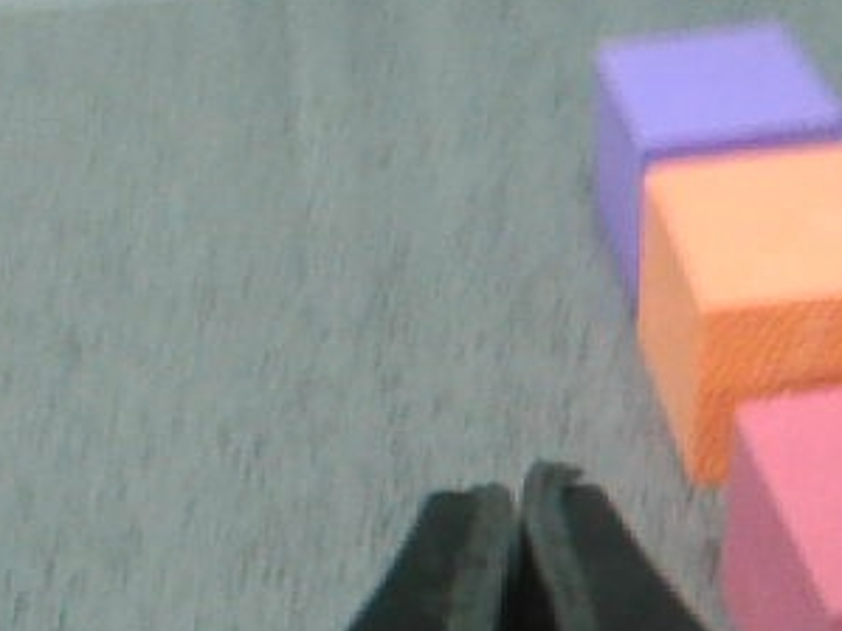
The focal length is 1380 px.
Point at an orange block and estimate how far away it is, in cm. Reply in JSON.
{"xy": [787, 280], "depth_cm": 34.0}
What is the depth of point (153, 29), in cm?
60.2
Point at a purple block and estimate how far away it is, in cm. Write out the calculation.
Pixel: (730, 88)
Edges: (598, 187), (792, 37)
Size in pixels = √((792 − 598)² + (187 − 37)²) = 245 px
True size ≈ 7.7 cm
Distance from the camera = focal length × true size ÷ size in pixels = 1380 × 7.7 ÷ 245 = 43.4 cm
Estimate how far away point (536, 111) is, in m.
0.532
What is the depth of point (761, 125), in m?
0.400
